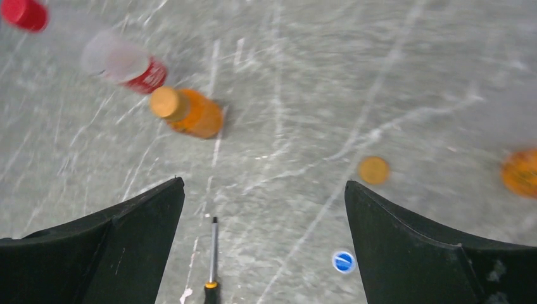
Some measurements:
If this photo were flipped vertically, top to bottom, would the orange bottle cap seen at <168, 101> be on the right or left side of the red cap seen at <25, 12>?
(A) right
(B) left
A
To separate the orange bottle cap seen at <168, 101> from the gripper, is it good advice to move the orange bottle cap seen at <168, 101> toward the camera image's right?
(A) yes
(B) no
B
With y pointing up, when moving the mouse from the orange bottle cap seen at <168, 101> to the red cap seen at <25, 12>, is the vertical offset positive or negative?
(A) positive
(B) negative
A
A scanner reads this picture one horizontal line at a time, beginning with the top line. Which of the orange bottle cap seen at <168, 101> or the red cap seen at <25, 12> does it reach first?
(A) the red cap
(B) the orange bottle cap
A
